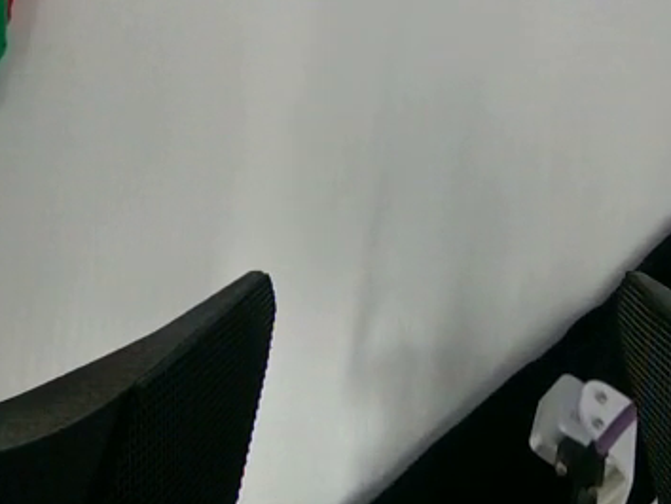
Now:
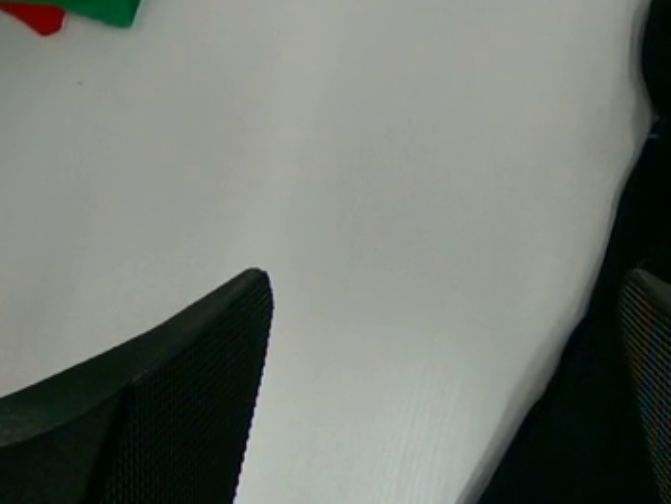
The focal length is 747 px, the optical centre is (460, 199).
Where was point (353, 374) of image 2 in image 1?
[279, 440]
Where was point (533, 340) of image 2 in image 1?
[472, 375]
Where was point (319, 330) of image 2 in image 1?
hidden
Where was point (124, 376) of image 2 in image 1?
on the gripper
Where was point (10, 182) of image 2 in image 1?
out of view
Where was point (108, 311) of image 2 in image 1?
hidden
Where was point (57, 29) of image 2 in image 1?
out of view
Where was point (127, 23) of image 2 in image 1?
out of view
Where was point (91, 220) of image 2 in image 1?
out of view
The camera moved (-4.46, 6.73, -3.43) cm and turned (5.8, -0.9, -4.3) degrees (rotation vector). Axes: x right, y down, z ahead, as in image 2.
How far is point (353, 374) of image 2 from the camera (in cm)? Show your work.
In image 1: (279, 440)
Lens distortion: small
Corrected for the turn = (279, 440) rotated by (-5.8, 0.9, 4.3) degrees = (264, 511)
Shift in y = 511 - 374 = 137 px
Pixels from centre = 511 - 199 = 312 px
Depth = (focal length * move down - pixels from centre * move ahead) / shift = (747 * 6.73 - 312 * (-3.43)) / 137 = (5027.31 - (-1070.16)) / 137 = 6097.47 / 137 = 44.5 cm
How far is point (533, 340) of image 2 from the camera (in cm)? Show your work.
In image 1: (472, 375)
Lens distortion: small
Corrected for the turn = (472, 375) rotated by (-5.8, 0.9, 4.3) degrees = (468, 458)
Shift in y = 458 - 340 = 118 px
Pixels from centre = 458 - 199 = 259 px
Depth = (focal length * move down - pixels from centre * move ahead) / shift = (747 * 6.73 - 259 * (-3.43)) / 118 = (5027.31 - (-888.37)) / 118 = 5915.68 / 118 = 50.1 cm
